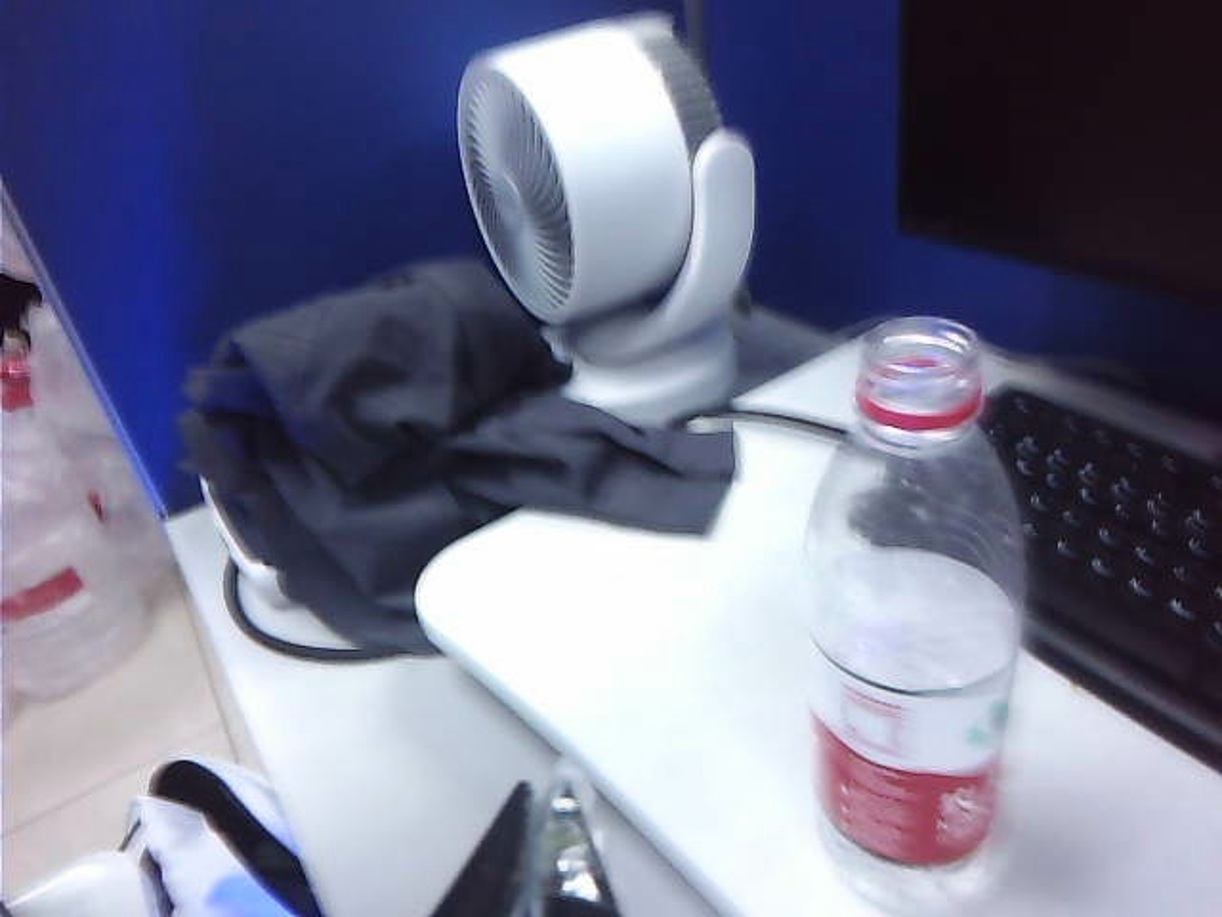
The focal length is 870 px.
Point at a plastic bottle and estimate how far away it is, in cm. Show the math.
Pixel: (913, 545)
Edge pixels: (810, 616), (1018, 616)
Size in the image = 1018 - 810 = 208 px
Physical size: about 5.9 cm
Distance from the camera = focal length * physical size / size in the image = 870 * 5.9 / 208 = 24.7 cm
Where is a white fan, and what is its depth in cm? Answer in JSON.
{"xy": [608, 180], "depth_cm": 58.4}
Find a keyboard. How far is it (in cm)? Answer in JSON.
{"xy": [1121, 511], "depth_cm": 44.6}
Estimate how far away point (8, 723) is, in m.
1.493
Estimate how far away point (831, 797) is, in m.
0.313
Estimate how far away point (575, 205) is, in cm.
58.0
